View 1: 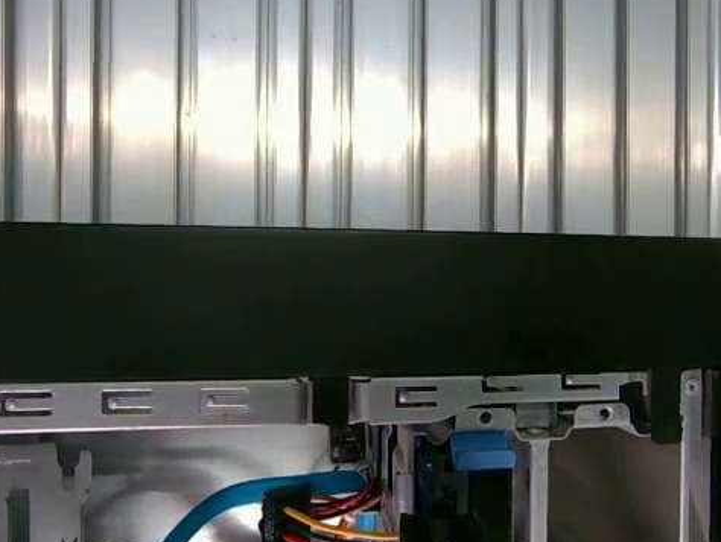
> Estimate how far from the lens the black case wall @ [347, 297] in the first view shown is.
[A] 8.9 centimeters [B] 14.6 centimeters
[B]
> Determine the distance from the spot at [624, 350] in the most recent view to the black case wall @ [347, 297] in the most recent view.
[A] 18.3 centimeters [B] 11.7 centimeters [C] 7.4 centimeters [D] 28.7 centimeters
[C]
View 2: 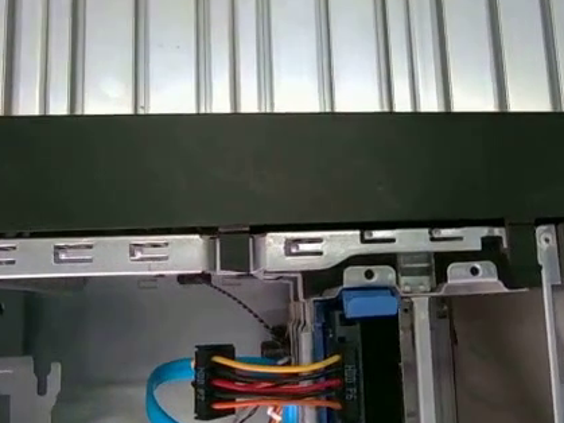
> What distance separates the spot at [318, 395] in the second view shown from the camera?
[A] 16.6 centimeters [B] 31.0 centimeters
[A]
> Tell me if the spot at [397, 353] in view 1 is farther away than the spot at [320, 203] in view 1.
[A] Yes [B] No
[B]
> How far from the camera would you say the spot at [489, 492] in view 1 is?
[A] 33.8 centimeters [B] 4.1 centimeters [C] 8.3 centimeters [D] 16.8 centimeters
[D]
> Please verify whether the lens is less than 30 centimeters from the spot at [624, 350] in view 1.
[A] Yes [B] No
[A]
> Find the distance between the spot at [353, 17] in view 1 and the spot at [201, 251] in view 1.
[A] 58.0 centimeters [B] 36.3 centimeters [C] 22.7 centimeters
[C]
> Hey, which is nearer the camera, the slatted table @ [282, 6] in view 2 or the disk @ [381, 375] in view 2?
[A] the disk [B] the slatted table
[A]
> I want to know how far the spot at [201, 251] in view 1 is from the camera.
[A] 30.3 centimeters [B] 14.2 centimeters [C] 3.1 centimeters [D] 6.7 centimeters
[B]
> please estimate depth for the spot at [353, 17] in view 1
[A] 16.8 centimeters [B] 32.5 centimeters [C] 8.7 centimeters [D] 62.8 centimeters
[B]
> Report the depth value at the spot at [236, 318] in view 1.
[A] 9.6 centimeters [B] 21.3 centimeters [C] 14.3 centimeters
[C]
